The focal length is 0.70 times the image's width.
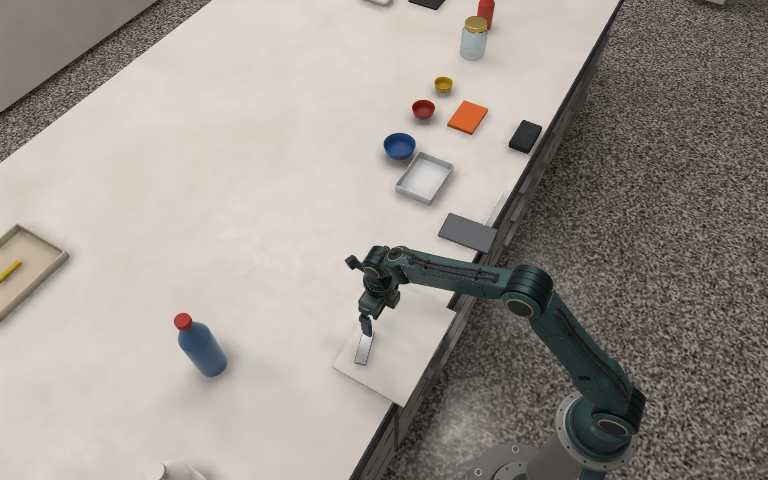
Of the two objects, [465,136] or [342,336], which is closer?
[342,336]

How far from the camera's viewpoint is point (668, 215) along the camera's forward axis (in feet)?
8.769

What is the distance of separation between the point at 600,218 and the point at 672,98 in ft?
3.497

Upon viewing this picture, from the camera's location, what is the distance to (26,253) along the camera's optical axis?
1505 millimetres

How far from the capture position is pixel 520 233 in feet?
8.609

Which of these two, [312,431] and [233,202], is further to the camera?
[233,202]

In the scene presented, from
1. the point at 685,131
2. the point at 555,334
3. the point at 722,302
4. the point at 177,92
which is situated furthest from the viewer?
the point at 685,131

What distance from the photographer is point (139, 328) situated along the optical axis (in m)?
1.374

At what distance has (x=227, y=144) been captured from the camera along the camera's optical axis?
1741 millimetres

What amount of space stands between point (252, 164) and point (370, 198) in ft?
1.302

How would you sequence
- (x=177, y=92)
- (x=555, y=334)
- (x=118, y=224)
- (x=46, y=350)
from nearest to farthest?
(x=555, y=334) → (x=46, y=350) → (x=118, y=224) → (x=177, y=92)

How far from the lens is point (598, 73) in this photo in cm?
329.4

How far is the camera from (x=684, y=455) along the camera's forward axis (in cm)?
203.2

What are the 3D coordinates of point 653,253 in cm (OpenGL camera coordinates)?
(127.0, -6.4, -254.7)

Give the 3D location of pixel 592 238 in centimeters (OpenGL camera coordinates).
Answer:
(100.3, 0.7, -260.1)

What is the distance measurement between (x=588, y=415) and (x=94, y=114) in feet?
5.777

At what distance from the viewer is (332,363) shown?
1313 millimetres

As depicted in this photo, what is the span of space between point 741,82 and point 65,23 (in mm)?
4058

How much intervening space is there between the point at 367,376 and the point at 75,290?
2.690ft

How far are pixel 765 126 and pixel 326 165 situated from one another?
2.694 meters

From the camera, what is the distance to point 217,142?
1.747m

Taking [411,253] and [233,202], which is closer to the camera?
[411,253]

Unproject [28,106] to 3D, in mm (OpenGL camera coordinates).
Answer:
(-2103, 790, -3199)
